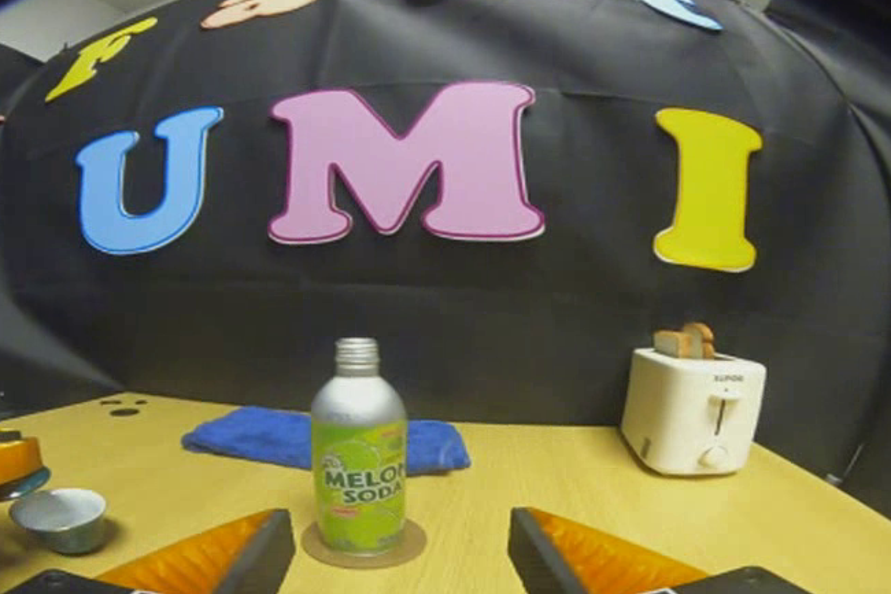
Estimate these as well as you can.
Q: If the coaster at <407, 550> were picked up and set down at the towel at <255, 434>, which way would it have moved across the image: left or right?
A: Left
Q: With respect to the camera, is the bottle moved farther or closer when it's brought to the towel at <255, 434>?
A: Farther
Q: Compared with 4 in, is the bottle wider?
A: No
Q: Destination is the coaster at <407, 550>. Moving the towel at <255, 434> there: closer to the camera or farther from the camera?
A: Closer
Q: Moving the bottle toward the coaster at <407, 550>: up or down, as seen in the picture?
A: Down
